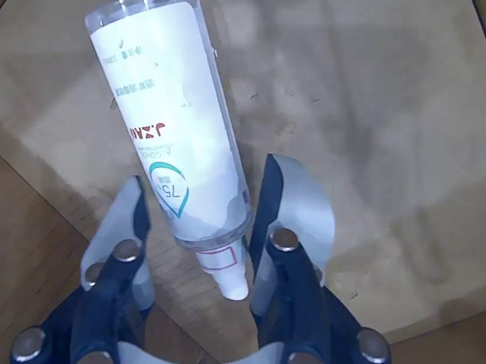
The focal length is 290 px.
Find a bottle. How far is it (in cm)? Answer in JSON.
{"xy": [152, 44], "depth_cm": 8.7}
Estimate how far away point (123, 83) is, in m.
0.094
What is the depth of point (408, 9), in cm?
10.6
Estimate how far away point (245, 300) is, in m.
0.178
